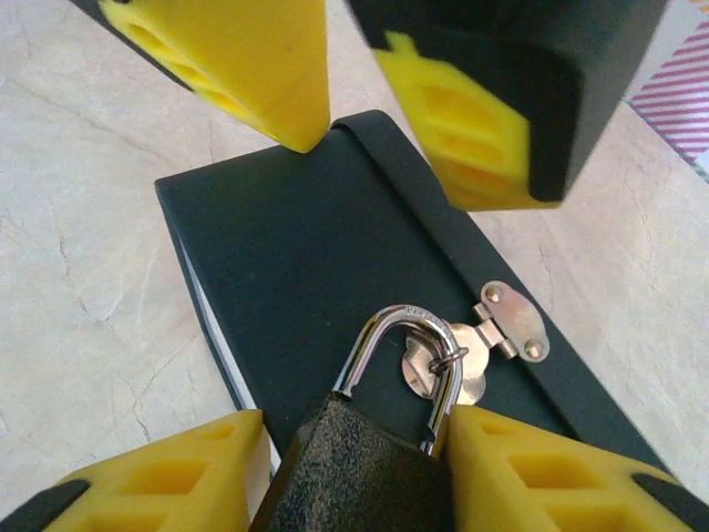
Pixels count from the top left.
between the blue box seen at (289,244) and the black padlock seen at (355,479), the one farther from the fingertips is the blue box.
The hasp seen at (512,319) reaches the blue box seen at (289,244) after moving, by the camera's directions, 0.057 metres left, 0.019 metres up and 0.003 metres forward.
